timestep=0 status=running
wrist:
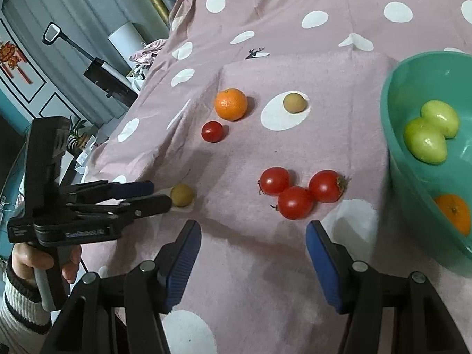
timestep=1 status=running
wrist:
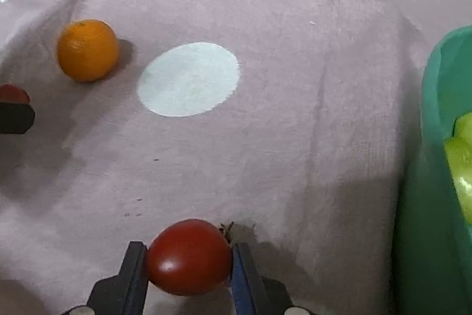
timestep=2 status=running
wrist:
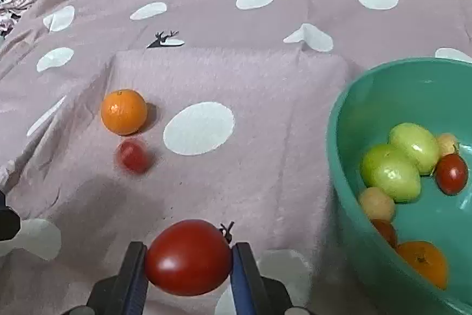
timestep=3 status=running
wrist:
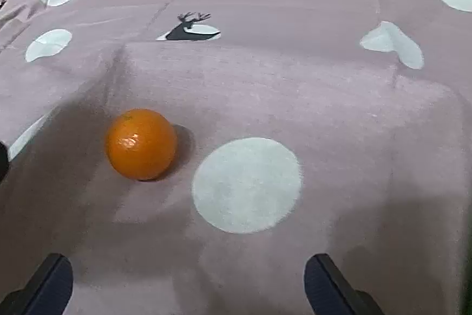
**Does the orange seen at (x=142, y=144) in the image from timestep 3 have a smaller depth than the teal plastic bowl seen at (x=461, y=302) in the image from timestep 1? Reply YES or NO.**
NO

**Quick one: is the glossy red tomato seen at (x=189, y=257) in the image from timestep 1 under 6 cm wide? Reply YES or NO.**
YES

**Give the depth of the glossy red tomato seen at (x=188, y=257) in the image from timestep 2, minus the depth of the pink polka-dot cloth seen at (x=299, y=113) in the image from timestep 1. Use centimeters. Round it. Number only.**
-7

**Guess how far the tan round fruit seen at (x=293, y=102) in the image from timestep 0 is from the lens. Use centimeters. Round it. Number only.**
25

